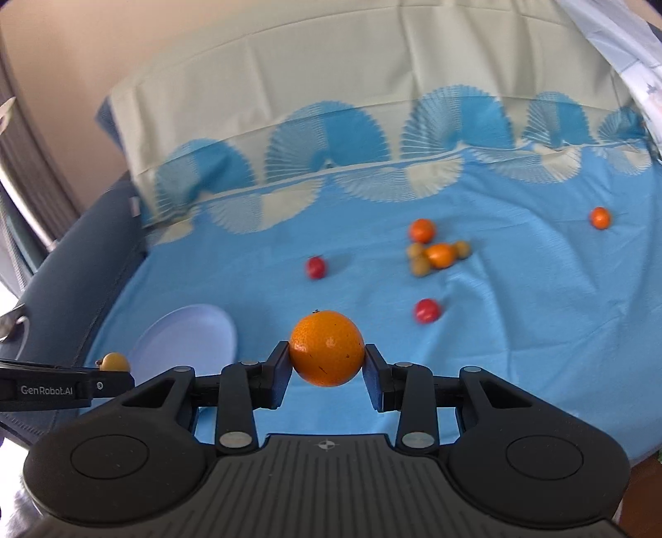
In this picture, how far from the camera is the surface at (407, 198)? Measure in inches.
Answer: 20.1
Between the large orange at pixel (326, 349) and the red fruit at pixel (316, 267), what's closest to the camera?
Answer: large orange
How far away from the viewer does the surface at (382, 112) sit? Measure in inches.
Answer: 21.8
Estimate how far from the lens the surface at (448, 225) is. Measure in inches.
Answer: 17.2
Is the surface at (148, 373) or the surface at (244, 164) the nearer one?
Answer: surface at (148, 373)
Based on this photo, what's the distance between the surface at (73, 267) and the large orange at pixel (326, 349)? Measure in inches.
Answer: 23.4
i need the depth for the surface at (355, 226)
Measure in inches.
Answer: 19.5
